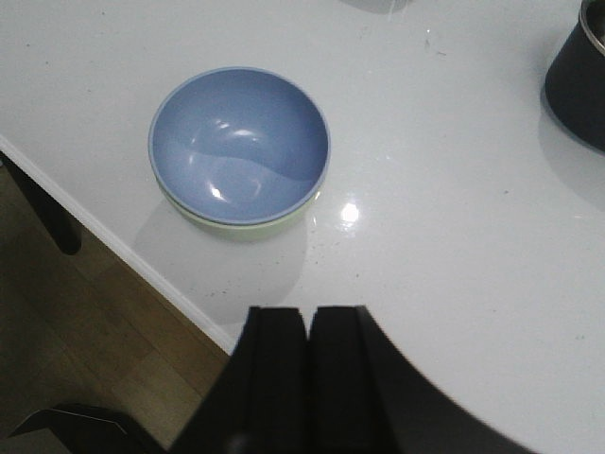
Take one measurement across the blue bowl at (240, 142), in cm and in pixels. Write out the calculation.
Real size ~ 13.3 cm
Opposite edges: (149, 147), (328, 147)
Size in pixels = 328 - 149 = 179 px
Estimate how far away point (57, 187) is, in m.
0.402
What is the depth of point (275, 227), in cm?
34.3
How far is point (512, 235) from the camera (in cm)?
40.8
